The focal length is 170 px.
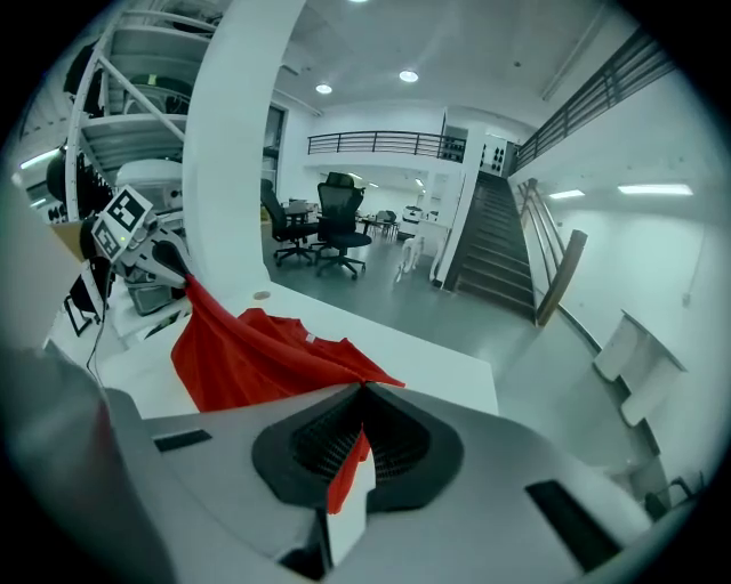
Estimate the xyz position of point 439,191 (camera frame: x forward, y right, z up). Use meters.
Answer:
(4.889, 2.442, 3.528)

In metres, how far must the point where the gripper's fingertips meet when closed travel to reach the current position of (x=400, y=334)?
0.371

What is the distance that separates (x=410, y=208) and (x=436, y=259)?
321.7cm

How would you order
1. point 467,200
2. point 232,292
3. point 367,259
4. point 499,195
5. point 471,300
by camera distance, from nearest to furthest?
point 232,292
point 467,200
point 471,300
point 367,259
point 499,195

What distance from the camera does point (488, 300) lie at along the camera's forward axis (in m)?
2.007

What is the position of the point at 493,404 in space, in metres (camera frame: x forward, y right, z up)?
(0.287, 0.281, -0.234)

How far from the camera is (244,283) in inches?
25.59

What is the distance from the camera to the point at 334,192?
181.6 centimetres

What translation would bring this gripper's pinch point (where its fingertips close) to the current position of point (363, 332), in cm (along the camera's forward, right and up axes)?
(34.4, 0.3, -4.0)

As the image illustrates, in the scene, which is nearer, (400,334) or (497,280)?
(400,334)

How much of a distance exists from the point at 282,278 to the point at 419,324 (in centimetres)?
145.5

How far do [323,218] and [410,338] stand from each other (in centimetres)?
158.2

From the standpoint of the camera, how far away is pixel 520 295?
1.941 m

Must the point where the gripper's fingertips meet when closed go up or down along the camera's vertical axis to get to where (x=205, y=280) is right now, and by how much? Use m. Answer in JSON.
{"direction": "up", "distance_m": 0.119}

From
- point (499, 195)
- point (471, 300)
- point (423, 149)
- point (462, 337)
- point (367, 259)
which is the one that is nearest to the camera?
point (462, 337)

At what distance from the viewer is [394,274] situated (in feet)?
7.546

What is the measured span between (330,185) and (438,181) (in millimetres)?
4742

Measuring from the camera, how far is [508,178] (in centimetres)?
358.0

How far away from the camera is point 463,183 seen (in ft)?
5.825

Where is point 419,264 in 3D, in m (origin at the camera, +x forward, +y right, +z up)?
(2.888, 0.950, 0.586)

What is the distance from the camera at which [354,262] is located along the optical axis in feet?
7.140

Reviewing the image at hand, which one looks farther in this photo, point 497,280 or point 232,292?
point 497,280

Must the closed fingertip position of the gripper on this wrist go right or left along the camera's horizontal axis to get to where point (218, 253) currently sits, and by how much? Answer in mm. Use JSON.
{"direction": "left", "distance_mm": 523}

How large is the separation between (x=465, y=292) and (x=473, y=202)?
112.4cm

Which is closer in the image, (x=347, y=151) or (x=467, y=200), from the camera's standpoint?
(x=467, y=200)

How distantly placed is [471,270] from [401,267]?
1005mm

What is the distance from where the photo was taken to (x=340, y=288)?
68.92 inches
